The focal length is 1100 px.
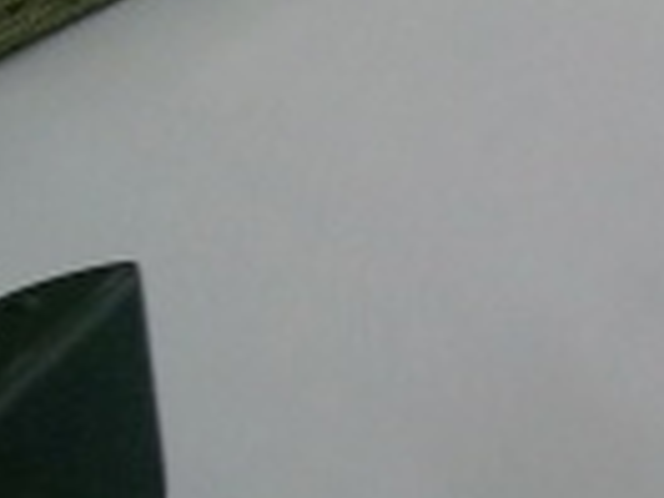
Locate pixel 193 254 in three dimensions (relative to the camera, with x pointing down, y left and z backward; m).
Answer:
(0.002, 0.038, -0.331)

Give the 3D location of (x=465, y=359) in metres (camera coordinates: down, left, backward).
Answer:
(0.029, -0.035, -0.281)

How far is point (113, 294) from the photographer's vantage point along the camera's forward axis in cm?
9.0

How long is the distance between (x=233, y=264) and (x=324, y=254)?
27mm

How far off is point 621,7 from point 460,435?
6.61 inches

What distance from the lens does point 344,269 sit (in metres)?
0.31

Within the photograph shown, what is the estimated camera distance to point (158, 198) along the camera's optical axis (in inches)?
13.78

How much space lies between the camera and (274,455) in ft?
0.91

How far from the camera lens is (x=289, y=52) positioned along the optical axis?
38.1 cm

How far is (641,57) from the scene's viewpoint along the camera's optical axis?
13.26 inches

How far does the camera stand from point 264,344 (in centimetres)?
30.2

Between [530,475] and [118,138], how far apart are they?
18.6 centimetres

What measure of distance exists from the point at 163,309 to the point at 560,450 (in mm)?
123

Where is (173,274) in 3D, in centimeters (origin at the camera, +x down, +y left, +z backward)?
(0.7, 4.3, -32.8)

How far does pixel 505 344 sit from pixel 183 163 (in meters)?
0.13

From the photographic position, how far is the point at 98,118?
1.255 ft

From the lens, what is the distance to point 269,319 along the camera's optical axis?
307mm
